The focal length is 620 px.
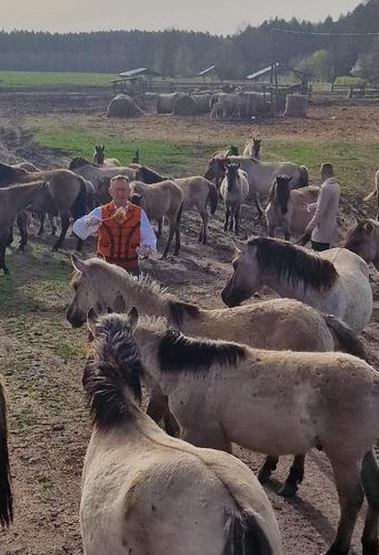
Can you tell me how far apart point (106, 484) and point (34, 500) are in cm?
238

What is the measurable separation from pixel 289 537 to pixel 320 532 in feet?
1.01

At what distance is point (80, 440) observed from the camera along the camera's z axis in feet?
20.4

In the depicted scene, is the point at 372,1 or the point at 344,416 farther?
the point at 372,1

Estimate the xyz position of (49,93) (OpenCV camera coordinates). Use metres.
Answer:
(-13.09, -16.79, 59.34)

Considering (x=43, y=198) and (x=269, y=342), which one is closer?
(x=269, y=342)

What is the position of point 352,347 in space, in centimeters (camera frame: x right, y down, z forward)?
(153, 67, 604)

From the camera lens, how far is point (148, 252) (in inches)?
298

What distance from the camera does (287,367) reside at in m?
4.63

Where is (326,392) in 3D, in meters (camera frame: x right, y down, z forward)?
(0.98, 0.82, 4.47)

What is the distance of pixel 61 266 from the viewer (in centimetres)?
1297

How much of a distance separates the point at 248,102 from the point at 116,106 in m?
8.63

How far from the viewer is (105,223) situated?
7.36 meters

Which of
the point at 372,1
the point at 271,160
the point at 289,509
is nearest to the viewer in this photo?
the point at 289,509

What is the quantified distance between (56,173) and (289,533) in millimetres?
11840

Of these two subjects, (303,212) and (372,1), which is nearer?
(303,212)

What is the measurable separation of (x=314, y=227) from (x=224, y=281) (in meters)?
1.94

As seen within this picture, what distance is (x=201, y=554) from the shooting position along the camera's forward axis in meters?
2.59

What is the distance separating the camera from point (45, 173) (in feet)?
50.8

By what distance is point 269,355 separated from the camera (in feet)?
15.7

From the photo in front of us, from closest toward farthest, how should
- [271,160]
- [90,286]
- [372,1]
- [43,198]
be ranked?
1. [90,286]
2. [43,198]
3. [271,160]
4. [372,1]

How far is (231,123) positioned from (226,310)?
35.3 metres

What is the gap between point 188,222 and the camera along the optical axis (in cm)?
1750
